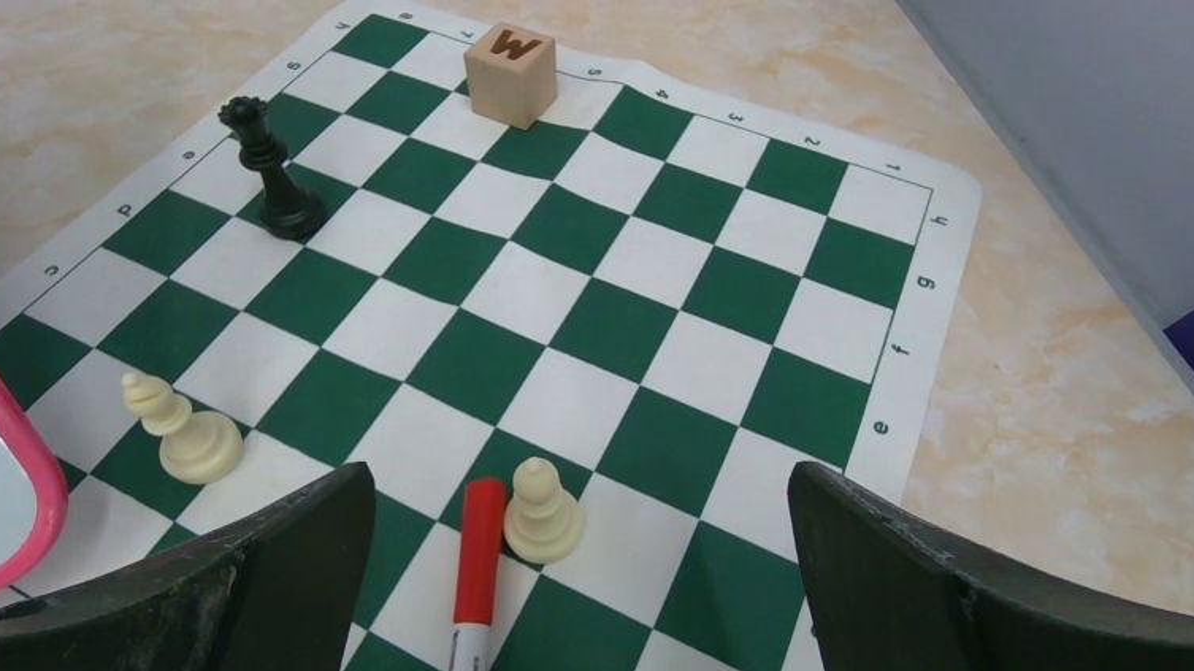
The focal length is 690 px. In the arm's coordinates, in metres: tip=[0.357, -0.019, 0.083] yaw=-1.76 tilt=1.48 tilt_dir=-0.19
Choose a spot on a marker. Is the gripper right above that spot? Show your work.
Marker: at (482, 498)
Spot straight below the gripper: (588, 585)
Error right in the picture ≈ -0.032 m
Error up in the picture ≈ 0.021 m
Picture right, in the arm's axes = (cos(yaw), sin(yaw)) = (cos(-1.76), sin(-1.76)) = (-0.188, -0.982)
Picture up, in the arm's axes = (-sin(yaw), cos(yaw)) = (0.982, -0.188)
Move = error right * picture right + error up * picture up = -0.032 * (-0.188, -0.982) + 0.021 * (0.982, -0.188) = (0.027, 0.027) m
New position = tip + move = (0.357, -0.019) + (0.027, 0.027) = (0.384, 0.008) m
Length of the move = sqrt(0.027^2 + 0.027^2) = 0.038 m
Lined up (within 0.02 m)? 0.038 >= 0.02, so no
